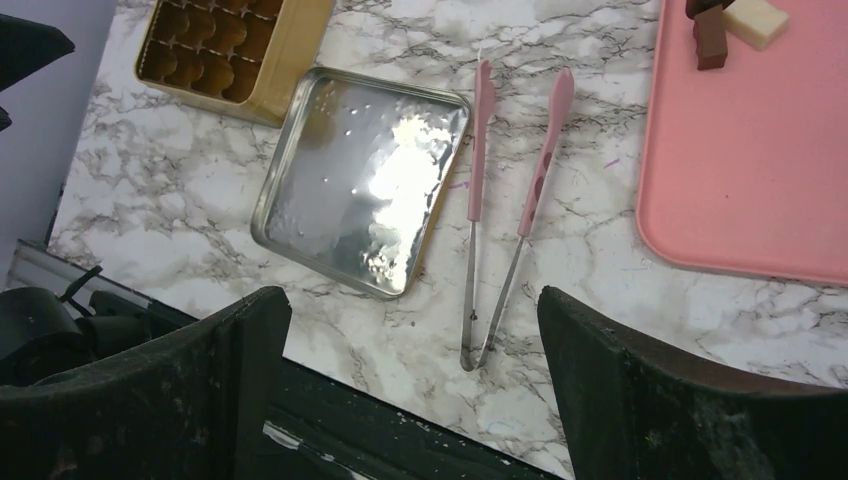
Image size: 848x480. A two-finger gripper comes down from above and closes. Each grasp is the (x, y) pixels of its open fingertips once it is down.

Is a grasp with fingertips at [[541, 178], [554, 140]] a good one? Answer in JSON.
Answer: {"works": false, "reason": "too_narrow"}

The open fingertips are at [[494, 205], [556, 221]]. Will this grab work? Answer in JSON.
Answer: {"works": false, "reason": "off_balance"}

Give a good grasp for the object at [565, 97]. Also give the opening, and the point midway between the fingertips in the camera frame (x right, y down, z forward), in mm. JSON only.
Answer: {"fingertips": [[528, 155], [567, 163]], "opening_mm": 30, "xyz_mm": [93, -64, 332]}

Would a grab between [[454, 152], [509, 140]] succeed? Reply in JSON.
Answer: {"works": true}

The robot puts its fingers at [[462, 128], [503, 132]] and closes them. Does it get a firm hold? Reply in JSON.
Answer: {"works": true}

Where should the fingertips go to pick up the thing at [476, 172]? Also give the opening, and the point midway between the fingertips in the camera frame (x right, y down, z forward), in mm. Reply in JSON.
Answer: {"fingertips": [[461, 163], [498, 163]], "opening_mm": 31, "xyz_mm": [44, -64, 355]}

